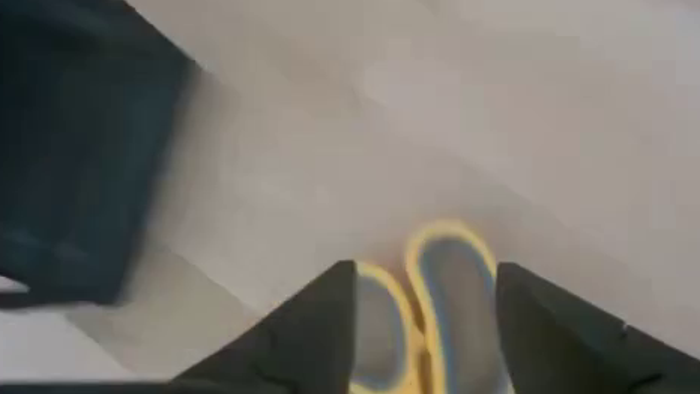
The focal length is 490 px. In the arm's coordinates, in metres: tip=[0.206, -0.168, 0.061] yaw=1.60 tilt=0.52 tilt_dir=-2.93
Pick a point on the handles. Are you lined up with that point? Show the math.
Handles: at (433, 339)
Spot straight below the gripper: (434, 288)
Error right in the picture ≈ -0.001 m
Error up in the picture ≈ -0.018 m
Picture right, in the arm's axes = (cos(yaw), sin(yaw)) = (cos(1.60), sin(1.60)) = (-0.029, 1.000)
Picture up, in the arm's axes = (-sin(yaw), cos(yaw)) = (-1.000, -0.029)
Move = error right × picture right + error up × picture up = -0.001 × (-0.029, 1.000) + (-0.018) × (-1.000, -0.029) = (0.018, 0.000) m
New position = tip + move = (0.206, -0.168) + (0.018, 0.000) = (0.224, -0.168) m
Length of the move = √(0.018² + 0.000²) = 0.018 m
Lined up (within 0.02 m)? 0.018 < 0.02, so yes
